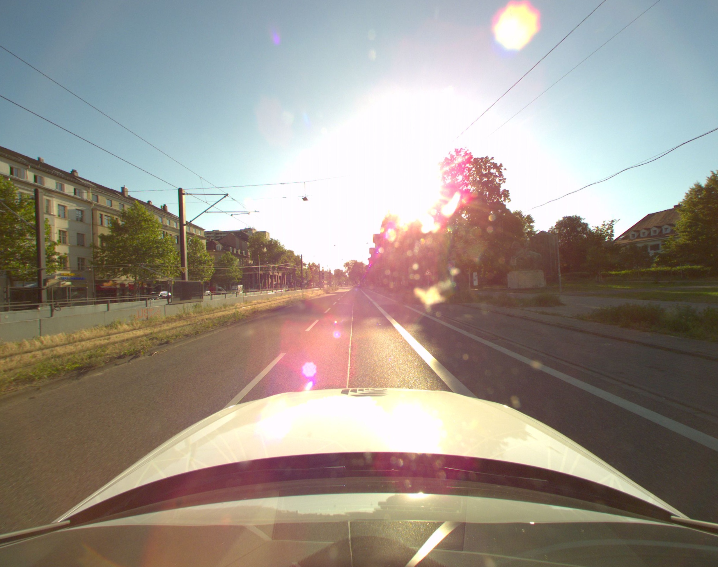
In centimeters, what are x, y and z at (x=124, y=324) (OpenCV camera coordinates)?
(-884, 152, 1071)

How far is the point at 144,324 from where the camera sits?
38.1ft

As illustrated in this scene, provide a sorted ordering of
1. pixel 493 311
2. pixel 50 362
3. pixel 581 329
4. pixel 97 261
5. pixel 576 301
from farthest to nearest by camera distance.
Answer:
pixel 97 261 → pixel 576 301 → pixel 493 311 → pixel 581 329 → pixel 50 362

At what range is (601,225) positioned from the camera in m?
53.2

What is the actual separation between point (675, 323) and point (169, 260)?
163 feet

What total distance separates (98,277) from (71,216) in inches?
345

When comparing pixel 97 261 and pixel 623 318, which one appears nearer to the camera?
pixel 623 318

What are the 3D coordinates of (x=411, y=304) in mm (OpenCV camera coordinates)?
(3588, 1386, 19298)

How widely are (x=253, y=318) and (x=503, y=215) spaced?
31.3 metres

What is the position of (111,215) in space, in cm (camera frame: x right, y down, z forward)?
(-3883, -1058, 4453)

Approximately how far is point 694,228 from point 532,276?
23.3 meters

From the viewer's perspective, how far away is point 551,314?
1022 cm

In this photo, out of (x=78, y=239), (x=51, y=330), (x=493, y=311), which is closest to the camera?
(x=51, y=330)

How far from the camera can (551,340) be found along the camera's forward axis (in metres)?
6.82

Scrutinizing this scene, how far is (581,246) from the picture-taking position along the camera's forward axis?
179ft

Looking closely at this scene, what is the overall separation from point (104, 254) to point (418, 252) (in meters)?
42.5

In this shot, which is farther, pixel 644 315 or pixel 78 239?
pixel 78 239

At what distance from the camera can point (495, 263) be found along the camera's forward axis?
43.5 metres

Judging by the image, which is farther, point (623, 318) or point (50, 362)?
point (623, 318)

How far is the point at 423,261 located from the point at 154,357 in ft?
96.0

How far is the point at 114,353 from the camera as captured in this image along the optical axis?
6.22 m

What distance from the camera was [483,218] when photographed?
116 feet

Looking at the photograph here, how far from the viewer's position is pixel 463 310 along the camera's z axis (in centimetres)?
1386
